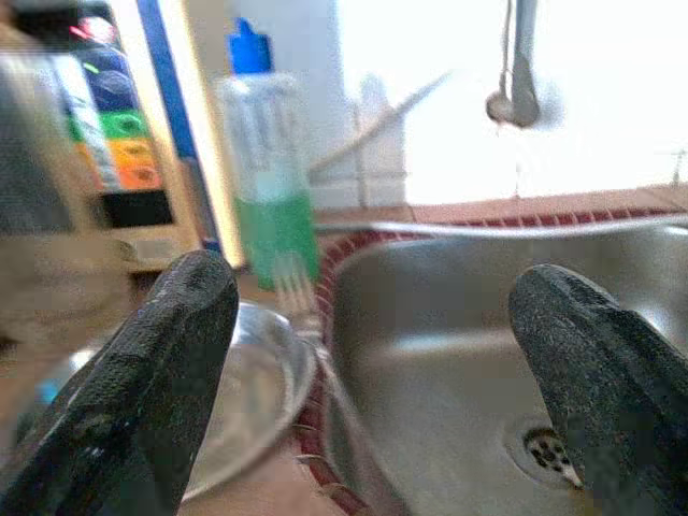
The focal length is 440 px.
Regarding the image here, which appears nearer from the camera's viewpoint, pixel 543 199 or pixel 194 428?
pixel 194 428

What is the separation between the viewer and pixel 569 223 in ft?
1.510

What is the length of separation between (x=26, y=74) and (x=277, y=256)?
0.212 metres

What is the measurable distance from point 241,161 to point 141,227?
0.107 meters

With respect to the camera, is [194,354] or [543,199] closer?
[194,354]

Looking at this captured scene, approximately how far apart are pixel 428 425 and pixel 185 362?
15.48 inches

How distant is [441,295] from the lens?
0.487m

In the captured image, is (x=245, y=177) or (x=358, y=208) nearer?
(x=245, y=177)

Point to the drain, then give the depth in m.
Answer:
(548, 452), 0.391 m

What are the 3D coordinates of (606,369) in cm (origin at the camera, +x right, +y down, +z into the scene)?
(4.1, 1.8, 6.9)

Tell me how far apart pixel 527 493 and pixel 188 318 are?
15.20 inches

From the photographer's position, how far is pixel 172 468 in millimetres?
69

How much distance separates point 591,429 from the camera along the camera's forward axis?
0.238ft

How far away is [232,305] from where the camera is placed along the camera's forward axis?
96mm

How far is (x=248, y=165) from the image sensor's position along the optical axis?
0.328 meters

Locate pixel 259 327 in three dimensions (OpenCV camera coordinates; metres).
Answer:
(-0.061, 0.048, 0.296)

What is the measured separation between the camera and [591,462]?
0.073 m

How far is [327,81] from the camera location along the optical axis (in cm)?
47.6
